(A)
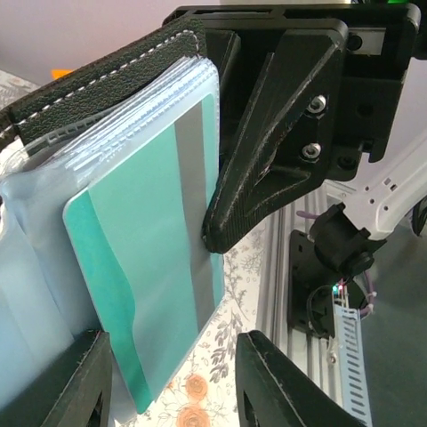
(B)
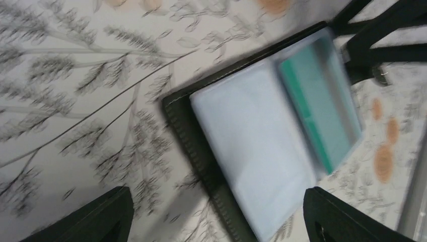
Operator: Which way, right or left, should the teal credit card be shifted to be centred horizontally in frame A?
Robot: right
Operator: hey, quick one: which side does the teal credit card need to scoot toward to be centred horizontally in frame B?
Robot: left
